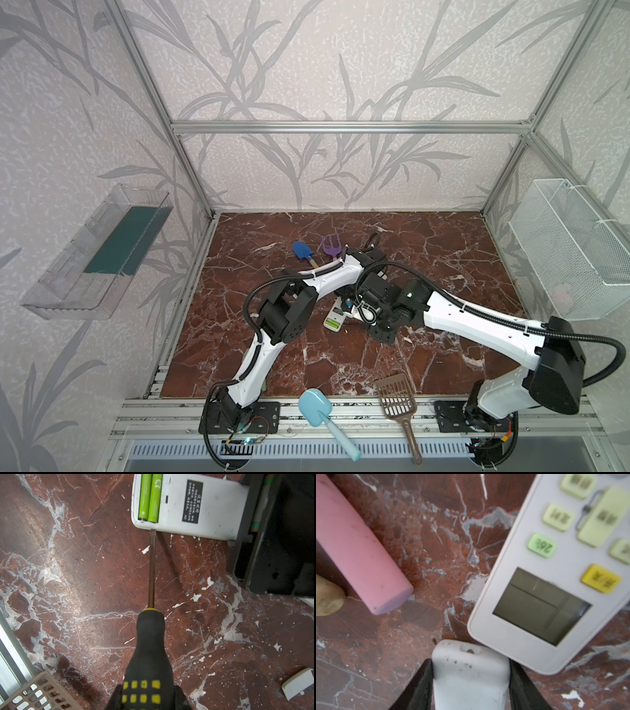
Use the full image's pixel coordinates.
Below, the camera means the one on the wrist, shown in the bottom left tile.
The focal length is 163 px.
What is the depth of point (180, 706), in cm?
6.7
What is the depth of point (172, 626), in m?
0.210
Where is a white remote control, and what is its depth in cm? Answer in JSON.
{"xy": [203, 501], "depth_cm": 16.5}
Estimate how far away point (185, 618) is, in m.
0.210
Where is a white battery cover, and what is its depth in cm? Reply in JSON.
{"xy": [298, 683], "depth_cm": 24.3}
